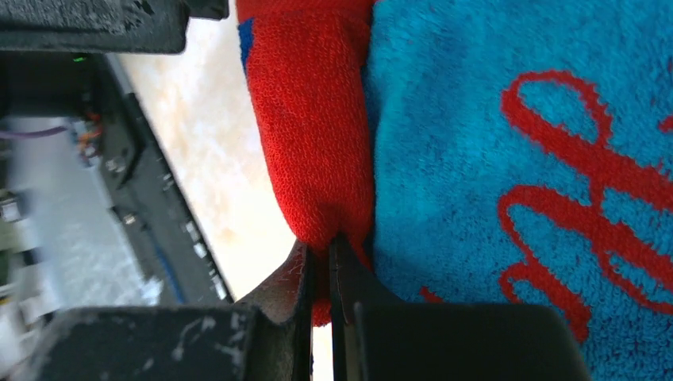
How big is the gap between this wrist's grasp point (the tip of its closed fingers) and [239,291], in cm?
11.6

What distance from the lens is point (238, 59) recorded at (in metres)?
0.189

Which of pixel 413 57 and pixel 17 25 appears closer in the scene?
pixel 17 25

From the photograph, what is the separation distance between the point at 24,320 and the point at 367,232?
855mm

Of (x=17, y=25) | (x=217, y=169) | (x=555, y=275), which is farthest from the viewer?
(x=217, y=169)

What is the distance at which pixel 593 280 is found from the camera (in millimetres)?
93

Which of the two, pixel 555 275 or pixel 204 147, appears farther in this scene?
pixel 204 147

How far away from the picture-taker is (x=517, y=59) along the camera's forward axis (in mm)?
95

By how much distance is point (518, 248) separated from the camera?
4.06 inches

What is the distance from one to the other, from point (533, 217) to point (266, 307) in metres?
0.079

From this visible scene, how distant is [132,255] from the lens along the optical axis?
0.325 m

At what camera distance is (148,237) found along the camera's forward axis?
0.295 m

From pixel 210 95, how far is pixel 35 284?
687 mm

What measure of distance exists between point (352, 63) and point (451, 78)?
32 mm

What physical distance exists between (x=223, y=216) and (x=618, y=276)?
20.5 cm

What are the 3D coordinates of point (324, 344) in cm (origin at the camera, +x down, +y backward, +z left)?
(8.3, -18.8, 0.7)

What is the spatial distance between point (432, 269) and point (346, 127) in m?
0.058

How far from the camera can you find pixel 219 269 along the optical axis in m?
0.244

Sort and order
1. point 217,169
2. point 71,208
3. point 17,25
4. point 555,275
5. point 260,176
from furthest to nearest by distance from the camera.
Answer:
point 71,208, point 217,169, point 260,176, point 555,275, point 17,25

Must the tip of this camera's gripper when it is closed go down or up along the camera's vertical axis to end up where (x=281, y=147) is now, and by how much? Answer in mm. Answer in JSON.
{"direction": "up", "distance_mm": 36}

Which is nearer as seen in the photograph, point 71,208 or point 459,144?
point 459,144

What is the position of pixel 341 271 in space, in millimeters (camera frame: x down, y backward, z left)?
(23, -98, -1)

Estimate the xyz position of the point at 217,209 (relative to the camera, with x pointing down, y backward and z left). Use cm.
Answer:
(1.2, -23.2, 8.1)

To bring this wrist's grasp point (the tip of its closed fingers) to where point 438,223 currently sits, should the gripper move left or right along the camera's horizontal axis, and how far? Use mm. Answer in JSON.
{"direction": "right", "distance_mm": 38}

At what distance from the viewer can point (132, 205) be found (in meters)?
0.305

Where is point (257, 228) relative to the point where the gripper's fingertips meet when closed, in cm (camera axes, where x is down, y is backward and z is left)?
(0.1, -5.9, 4.4)

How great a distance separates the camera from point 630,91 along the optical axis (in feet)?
0.269
